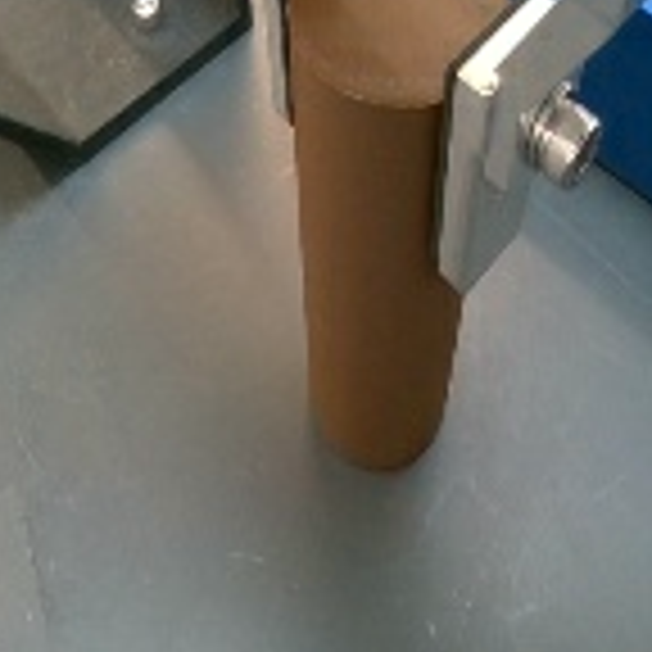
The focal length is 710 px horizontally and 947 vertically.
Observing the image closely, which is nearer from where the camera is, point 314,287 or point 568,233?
point 314,287

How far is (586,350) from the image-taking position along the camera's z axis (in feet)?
0.69

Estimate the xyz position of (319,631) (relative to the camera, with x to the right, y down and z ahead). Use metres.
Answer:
(-0.002, 0.058, 0.180)

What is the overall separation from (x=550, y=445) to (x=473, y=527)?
3.0cm

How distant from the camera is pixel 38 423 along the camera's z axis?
205mm

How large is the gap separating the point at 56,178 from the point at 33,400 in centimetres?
6.4

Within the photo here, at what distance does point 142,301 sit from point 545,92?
14.9cm

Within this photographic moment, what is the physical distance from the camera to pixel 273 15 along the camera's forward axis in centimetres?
13.5

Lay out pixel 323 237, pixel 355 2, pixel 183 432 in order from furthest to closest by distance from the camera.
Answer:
pixel 183 432
pixel 323 237
pixel 355 2

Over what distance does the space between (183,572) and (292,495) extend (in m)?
0.03

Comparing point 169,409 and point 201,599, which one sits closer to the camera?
point 201,599

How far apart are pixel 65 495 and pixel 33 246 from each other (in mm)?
68

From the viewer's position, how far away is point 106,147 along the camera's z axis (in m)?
0.25

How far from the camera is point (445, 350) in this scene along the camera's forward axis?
0.562 ft

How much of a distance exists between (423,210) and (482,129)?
2.6 cm

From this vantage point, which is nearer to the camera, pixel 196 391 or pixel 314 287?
pixel 314 287

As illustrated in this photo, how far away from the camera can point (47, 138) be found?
22.9 centimetres

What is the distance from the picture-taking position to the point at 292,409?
20.5 cm

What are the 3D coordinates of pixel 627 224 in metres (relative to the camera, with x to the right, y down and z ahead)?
(0.101, -0.026, 0.231)

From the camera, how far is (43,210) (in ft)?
0.78

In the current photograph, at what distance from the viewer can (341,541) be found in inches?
7.44

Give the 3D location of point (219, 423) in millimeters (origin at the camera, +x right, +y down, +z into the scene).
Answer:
(-30, 21, 204)

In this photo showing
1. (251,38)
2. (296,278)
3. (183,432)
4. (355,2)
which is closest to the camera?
(355,2)
